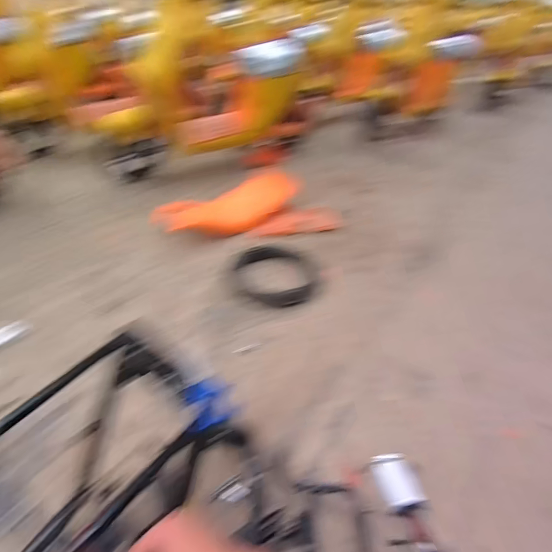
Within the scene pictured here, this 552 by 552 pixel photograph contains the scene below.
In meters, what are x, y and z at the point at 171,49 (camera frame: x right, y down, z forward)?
(-0.604, -1.314, 2.135)

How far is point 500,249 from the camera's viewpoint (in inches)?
74.78

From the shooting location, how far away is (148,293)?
1.384m

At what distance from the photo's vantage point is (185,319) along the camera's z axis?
4.109 ft

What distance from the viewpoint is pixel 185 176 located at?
91.02 inches

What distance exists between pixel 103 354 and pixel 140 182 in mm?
1816

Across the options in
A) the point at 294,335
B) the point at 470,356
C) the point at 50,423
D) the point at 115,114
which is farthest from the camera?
the point at 115,114

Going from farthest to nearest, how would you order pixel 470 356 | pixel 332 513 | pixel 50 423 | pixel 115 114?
pixel 115 114
pixel 470 356
pixel 50 423
pixel 332 513

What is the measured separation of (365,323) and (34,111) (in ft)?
6.821

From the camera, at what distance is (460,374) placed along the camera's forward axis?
1040mm

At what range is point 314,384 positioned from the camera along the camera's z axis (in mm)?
1135

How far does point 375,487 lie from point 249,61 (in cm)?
228.5

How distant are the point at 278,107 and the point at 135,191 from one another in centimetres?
105.8

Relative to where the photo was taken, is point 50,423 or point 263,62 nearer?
point 50,423

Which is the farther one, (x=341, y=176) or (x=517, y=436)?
(x=341, y=176)

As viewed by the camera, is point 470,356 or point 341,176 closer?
point 470,356

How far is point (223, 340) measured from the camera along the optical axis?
1.212 metres

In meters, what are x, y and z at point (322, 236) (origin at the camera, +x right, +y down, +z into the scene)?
(0.230, -0.198, 1.840)

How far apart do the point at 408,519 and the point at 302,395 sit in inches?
16.61

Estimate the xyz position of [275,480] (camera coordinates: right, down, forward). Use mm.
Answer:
(-1, 456, 820)

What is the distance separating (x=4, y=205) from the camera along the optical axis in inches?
74.09

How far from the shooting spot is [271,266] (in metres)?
1.428

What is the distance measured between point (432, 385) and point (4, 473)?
1060 mm
